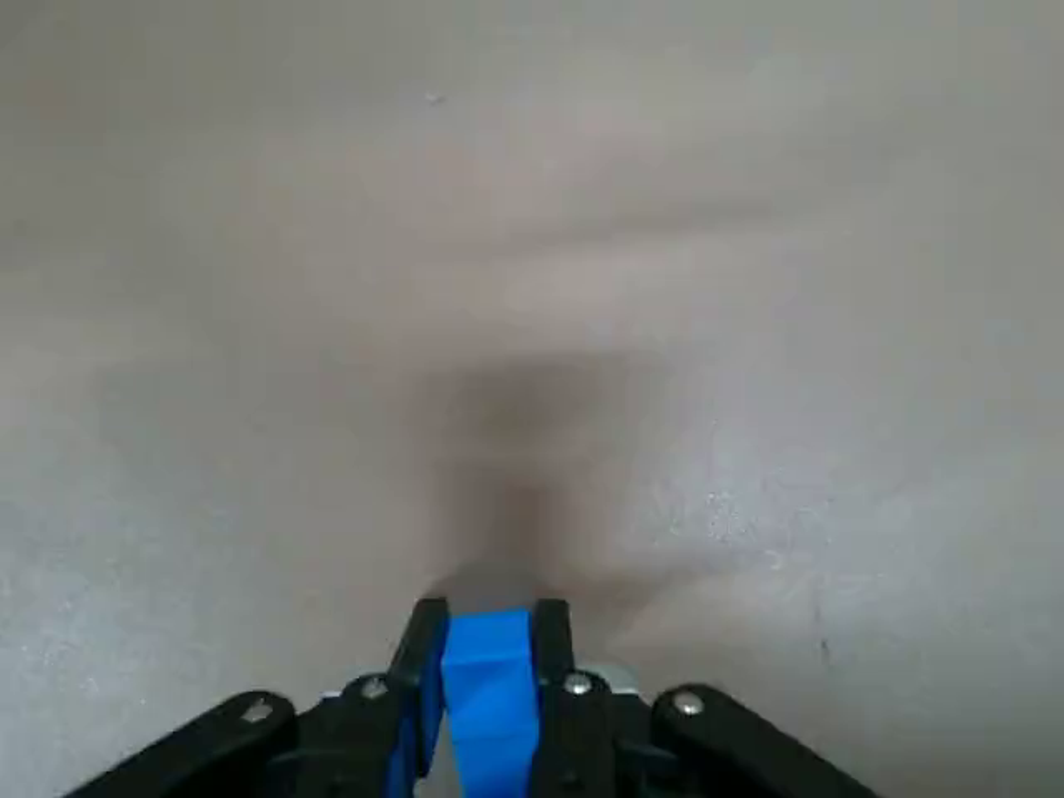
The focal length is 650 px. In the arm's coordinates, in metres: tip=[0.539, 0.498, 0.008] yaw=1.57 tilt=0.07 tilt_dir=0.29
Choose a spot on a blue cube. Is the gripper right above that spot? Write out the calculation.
Blue cube: pixel (491, 707)
Where the gripper would land: (498, 627)
Error right in the image ≈ 0.000 m
Error up in the image ≈ -0.003 m
Image right, in the arm's axes = (cos(yaw), sin(yaw)) = (cos(1.57), sin(1.57)) = (0.001, 1.000)
Image up, in the arm's axes = (-sin(yaw), cos(yaw)) = (-1.000, 0.001)
Move = error right × image right + error up × image up = 0.000 × (0.001, 1.000) + (-0.003) × (-1.000, 0.001) = (0.003, 0.000) m
New position = tip + move = (0.539, 0.498) + (0.003, 0.000) = (0.542, 0.498) m
Distance to move = √(0.003² + 0.000²) = 0.003 m
Lined up (within 0.02 m)? 0.003 < 0.02, so yes
